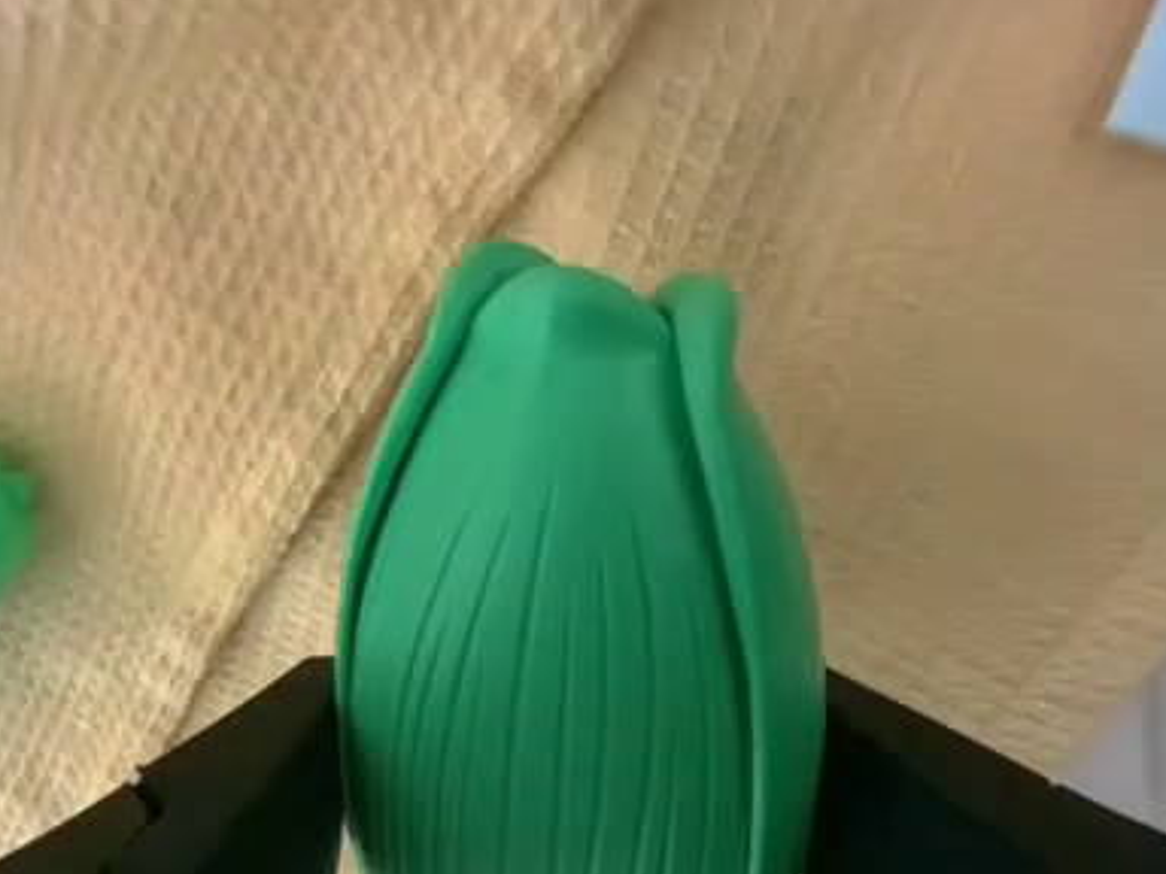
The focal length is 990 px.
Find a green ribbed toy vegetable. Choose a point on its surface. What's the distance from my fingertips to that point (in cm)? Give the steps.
Where the fingertips would meet: pixel (561, 704), depth: about 11.0 cm
Green ribbed toy vegetable: pixel (587, 672), depth: about 7.7 cm
Ahead = object depth - fingertip depth = 7.7 - 11.0 = -3.3 cm
Right of the fingertips: about -0.1 cm
Down from the fingertips: about -0.8 cm
Distance = sqrt(ahead^2 + right^2 + down^2) = sqrt((-3.3)^2 + (-0.1)^2 + (-0.8)^2) = 3.4 cm
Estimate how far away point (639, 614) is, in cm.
7.6
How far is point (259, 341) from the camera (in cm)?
13.0
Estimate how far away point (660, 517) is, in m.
0.075
